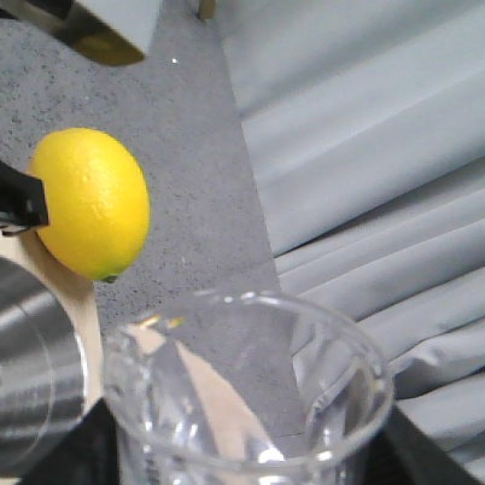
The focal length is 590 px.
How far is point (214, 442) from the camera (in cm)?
13.1
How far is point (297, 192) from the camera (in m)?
0.687
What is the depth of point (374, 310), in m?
0.626
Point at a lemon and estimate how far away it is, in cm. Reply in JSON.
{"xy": [94, 187], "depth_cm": 30.2}
